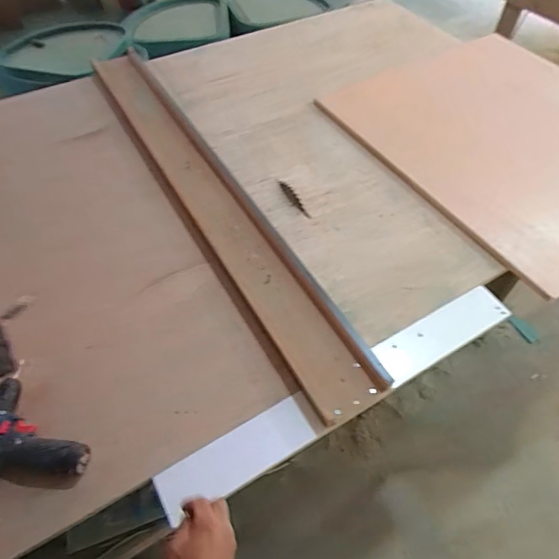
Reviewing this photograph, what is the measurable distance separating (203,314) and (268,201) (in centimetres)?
34.8

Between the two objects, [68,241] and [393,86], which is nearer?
[68,241]

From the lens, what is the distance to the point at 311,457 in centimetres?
145.7

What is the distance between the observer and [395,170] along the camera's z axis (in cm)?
114.1

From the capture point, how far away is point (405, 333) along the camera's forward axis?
2.830 feet

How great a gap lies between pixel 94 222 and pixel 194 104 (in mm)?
482

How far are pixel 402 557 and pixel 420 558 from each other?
2.09 inches

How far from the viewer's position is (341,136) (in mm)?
1204

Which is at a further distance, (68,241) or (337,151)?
(337,151)

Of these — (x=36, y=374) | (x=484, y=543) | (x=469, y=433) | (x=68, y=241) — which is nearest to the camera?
(x=36, y=374)

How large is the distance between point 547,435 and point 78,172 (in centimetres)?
175.1

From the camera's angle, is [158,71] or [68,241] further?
[158,71]

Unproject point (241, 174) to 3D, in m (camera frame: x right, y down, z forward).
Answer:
(-0.097, -0.269, 1.129)

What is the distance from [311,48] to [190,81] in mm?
439

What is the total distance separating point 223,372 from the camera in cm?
80.5

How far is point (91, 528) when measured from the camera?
111.0cm

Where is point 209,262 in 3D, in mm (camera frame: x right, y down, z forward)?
(-152, -38, 953)

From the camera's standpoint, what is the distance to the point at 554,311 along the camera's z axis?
6.039ft

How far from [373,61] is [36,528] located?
1482mm

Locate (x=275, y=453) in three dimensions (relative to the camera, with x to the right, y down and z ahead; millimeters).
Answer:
(-7, 284, 723)

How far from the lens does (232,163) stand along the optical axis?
1152mm

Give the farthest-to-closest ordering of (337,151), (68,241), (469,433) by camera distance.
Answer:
(469,433) > (337,151) > (68,241)

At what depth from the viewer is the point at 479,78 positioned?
4.363ft
